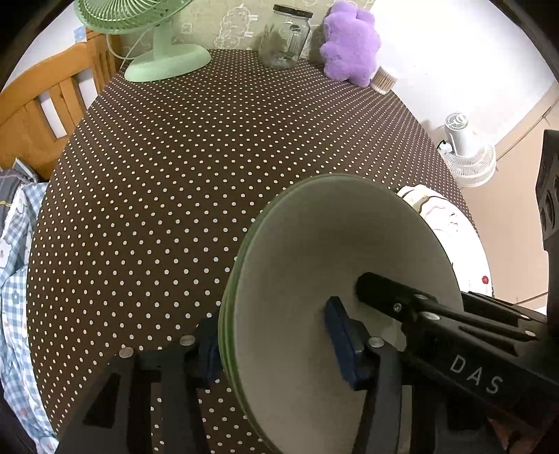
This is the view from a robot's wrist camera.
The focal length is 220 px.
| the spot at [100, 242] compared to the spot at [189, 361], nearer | The spot at [189, 361] |
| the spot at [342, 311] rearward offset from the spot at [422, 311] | 31 mm |
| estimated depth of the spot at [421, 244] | 101 mm |
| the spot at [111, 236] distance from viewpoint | 143 mm |
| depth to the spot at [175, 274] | 150 mm |
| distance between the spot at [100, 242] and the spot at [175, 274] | 81 mm |
